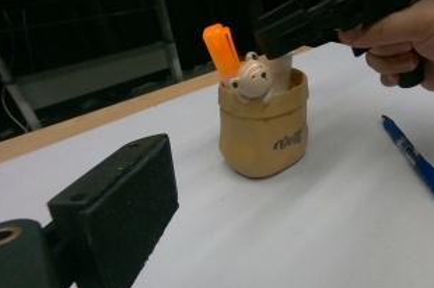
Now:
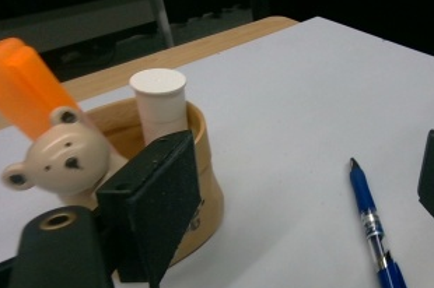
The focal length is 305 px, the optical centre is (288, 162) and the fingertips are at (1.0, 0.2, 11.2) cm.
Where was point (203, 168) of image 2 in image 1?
[298, 107]
